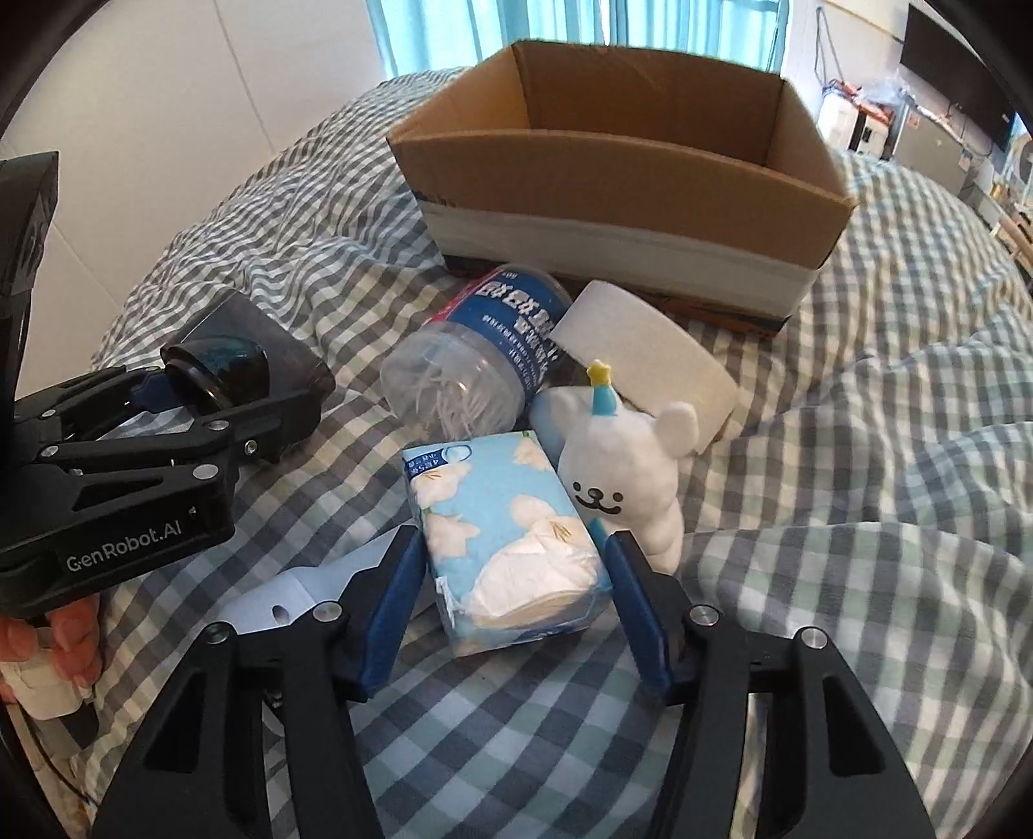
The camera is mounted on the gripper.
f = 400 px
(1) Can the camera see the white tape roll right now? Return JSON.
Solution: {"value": true}
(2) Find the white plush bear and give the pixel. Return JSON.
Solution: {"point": [620, 485]}
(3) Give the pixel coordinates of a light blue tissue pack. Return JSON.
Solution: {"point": [504, 536]}
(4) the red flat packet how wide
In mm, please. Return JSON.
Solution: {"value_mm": null}
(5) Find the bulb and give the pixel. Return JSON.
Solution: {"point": null}
